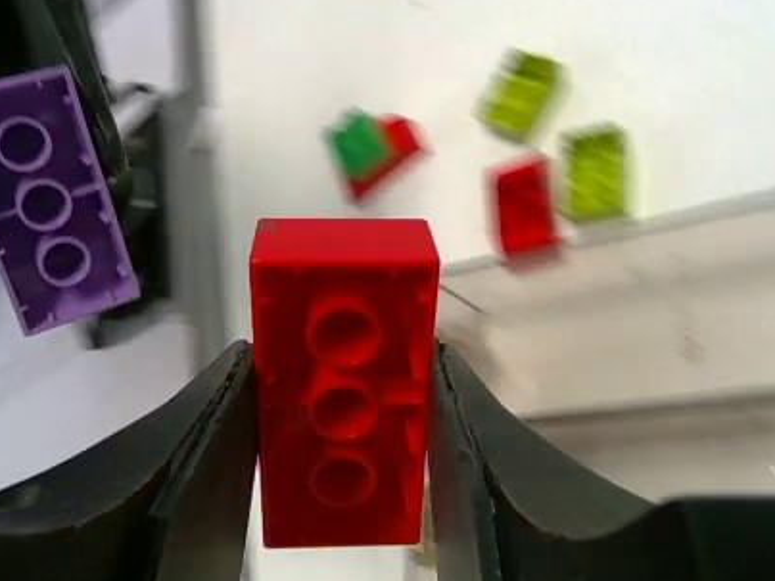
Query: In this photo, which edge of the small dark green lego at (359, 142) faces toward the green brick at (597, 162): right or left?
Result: right
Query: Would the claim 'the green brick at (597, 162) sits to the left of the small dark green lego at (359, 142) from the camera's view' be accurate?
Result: no
